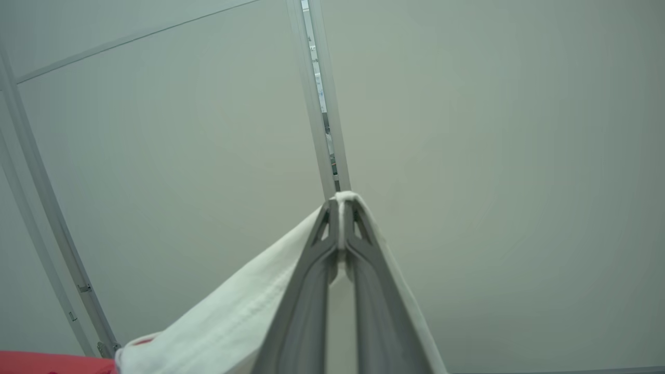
Input: Depth check: is the surface at (x=81, y=196) in front of the surface at (x=424, y=15) from the camera's point of view? Answer in JSON.
Output: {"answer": false}
Input: What's the z-distance of the surface at (x=277, y=213) from the camera? In millimeters, please. Answer in JSON.
Output: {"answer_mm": 779}
Input: what depth is the surface at (x=587, y=218) at
In millimeters, please. Answer in JSON.
Output: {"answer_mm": 645}
